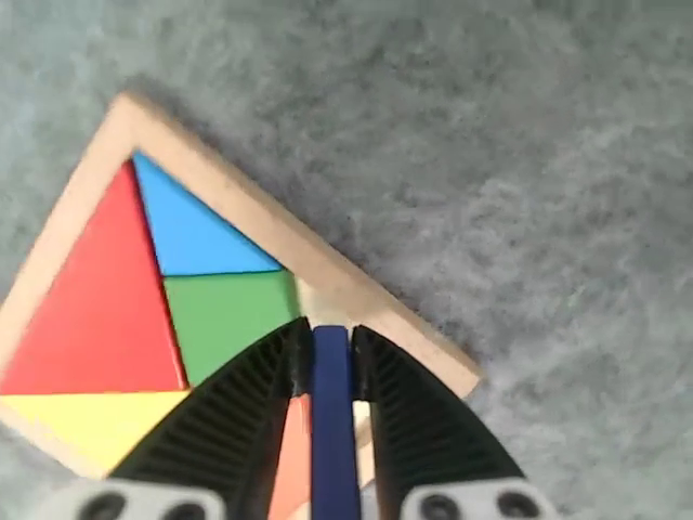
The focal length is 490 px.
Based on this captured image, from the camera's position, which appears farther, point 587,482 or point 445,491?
point 587,482

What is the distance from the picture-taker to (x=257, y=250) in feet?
0.444

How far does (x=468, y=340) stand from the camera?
0.147 metres

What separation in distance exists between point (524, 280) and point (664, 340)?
4.2 centimetres

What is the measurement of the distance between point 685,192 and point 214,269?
0.122m

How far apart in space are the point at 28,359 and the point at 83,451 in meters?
0.039

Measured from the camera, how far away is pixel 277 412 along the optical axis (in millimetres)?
100

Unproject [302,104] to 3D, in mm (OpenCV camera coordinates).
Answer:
(-10, -39, 129)

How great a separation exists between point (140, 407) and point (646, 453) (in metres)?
0.160

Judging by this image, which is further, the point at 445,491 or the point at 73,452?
the point at 73,452

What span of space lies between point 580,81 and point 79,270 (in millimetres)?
145

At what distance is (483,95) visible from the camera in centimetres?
12.0

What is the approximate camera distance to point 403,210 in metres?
0.135

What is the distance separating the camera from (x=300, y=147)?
13.4 centimetres

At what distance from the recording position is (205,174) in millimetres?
130

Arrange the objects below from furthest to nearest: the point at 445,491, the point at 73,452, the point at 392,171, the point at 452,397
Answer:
the point at 73,452, the point at 392,171, the point at 452,397, the point at 445,491

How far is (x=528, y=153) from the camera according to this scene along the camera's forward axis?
123 mm

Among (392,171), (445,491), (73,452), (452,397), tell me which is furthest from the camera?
(73,452)

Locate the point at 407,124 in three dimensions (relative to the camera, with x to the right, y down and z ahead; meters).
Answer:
(0.017, -0.033, 0.126)

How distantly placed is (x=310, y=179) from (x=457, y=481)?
85 mm

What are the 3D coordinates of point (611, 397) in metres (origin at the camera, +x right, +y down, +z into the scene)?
(0.079, 0.042, 0.145)

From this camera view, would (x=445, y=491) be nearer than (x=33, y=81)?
Yes

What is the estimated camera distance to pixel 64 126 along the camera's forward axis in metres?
0.145
